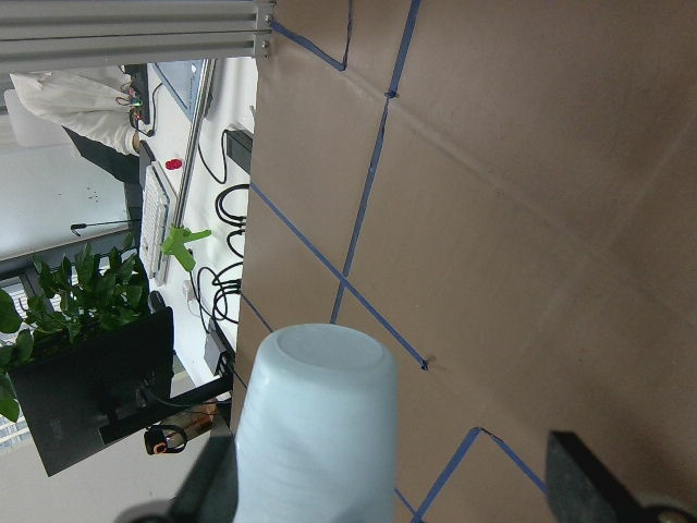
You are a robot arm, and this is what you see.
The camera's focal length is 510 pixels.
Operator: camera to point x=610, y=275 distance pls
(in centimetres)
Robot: 37.8 cm.
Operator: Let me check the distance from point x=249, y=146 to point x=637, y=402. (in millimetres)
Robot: 682 mm.
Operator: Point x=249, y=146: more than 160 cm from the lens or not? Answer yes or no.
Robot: No.
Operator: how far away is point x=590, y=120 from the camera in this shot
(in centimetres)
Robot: 35.5 cm.
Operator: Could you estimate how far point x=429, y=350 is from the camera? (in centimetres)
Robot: 56.5 cm.
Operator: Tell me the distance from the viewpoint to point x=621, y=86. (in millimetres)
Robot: 334 mm.
